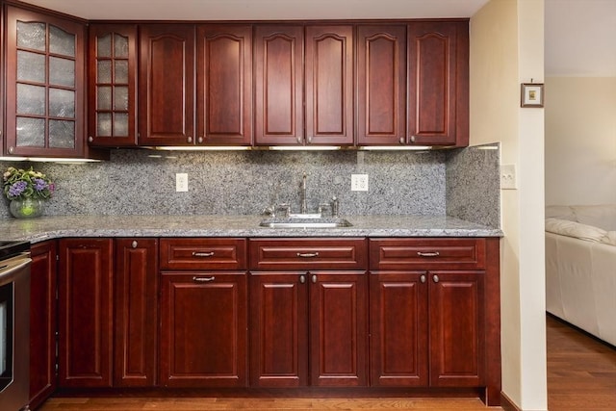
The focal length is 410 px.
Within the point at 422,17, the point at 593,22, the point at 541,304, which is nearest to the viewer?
the point at 541,304

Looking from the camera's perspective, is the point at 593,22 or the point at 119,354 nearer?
the point at 119,354

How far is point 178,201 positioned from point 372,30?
1670mm

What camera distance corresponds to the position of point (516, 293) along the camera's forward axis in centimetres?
196

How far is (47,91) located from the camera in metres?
2.32

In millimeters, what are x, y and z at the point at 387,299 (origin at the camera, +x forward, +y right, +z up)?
(2082, 407, -483)

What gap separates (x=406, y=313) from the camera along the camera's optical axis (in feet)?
6.83

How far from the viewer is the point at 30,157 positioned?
2301 millimetres

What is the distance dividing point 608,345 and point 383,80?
2414mm

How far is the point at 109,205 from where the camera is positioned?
2.77m

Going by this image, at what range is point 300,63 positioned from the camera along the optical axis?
244 centimetres

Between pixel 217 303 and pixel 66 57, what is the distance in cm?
169

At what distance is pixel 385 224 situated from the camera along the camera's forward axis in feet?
7.41

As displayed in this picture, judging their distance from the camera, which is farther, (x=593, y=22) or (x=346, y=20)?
(x=593, y=22)

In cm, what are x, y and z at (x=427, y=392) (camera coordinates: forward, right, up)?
(218, 64, -100)

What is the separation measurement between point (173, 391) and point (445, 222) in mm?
1771

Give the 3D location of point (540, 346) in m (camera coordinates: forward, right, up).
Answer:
(1.93, 1.10, -0.67)

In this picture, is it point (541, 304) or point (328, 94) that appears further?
point (328, 94)

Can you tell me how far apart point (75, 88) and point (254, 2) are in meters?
1.18

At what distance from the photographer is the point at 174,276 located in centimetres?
209

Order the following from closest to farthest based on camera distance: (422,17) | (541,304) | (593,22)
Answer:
(541,304), (422,17), (593,22)

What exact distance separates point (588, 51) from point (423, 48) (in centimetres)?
233

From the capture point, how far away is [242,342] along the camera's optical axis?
2.08 metres
